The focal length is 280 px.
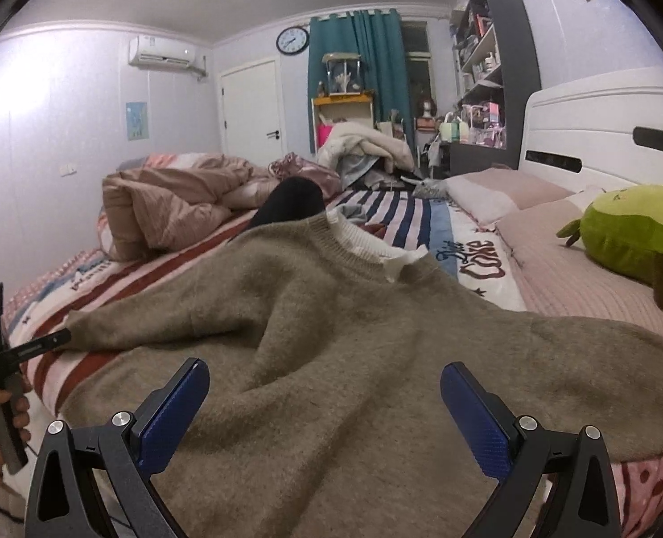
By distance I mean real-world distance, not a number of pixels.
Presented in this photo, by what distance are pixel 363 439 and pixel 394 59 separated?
320.5cm

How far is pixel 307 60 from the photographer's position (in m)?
2.54

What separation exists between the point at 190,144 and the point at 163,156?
2117 mm

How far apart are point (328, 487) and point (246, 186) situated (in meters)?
1.11

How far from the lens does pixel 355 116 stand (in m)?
2.58

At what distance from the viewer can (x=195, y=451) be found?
0.601 ft

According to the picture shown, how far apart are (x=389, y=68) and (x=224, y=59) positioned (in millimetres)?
2206

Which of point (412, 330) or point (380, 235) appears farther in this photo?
point (380, 235)

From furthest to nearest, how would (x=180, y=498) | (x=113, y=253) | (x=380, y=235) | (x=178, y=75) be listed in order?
1. (x=178, y=75)
2. (x=113, y=253)
3. (x=380, y=235)
4. (x=180, y=498)

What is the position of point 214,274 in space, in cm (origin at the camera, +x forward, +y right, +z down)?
(35.9, -16.4, 0.7)

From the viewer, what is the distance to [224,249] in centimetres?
38.5

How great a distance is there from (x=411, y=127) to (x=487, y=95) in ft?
3.44

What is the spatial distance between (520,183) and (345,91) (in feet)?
7.54

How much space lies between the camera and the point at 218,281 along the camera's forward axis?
1.150 feet

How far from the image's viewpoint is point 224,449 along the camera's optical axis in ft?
0.62

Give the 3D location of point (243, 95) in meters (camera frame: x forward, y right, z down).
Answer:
(2.900, -1.109, -2.271)

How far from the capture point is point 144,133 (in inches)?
81.21

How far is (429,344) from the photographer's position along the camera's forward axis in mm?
311

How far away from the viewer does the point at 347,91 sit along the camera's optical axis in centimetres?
243.4

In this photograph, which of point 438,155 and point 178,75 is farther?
point 178,75

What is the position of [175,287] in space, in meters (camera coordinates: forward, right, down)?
(0.356, -0.228, 0.025)

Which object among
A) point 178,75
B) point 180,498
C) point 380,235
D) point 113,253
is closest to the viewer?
point 180,498

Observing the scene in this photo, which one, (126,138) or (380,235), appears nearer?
(380,235)
